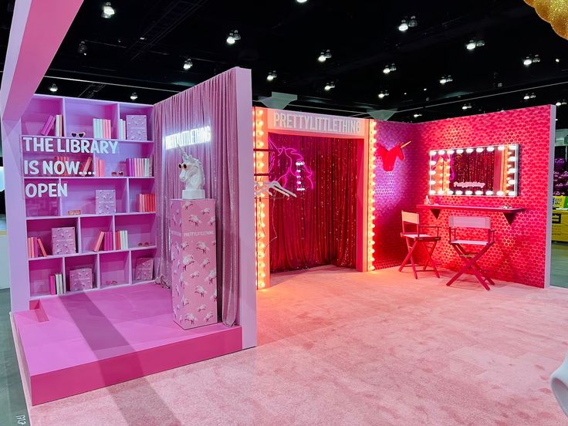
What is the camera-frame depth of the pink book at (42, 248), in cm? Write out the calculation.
Edge pixels: (38, 238), (45, 256)
Physical size across the line of sight ≈ 23.8 cm
Size in the image = sqrt((45 - 38)^2 + (256 - 238)^2) = 19 px
Focal length ≈ 430 px
Depth = focal length * physical size / size in the image = 430 * 23.8 / 19 = 538.6 cm
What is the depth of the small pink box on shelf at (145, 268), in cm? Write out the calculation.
Edge pixels: (143, 257), (143, 281)
Physical size across the line of sight ≈ 32.2 cm
Size in the image = 281 - 257 = 24 px
Depth = focal length * physical size / size in the image = 430 * 32.2 / 24 = 576.9 cm
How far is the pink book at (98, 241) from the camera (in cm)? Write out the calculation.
Edge pixels: (102, 231), (95, 251)
Physical size across the line of sight ≈ 27.4 cm
Size in the image = sqrt((102 - 95)^2 + (251 - 231)^2) = 21 px
Depth = focal length * physical size / size in the image = 430 * 27.4 / 21 = 561.0 cm
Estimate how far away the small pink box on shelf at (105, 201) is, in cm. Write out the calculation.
Edge pixels: (105, 189), (105, 214)
Physical size across the line of sight ≈ 31.7 cm
Size in the image = 214 - 189 = 25 px
Depth = focal length * physical size / size in the image = 430 * 31.7 / 25 = 545.2 cm
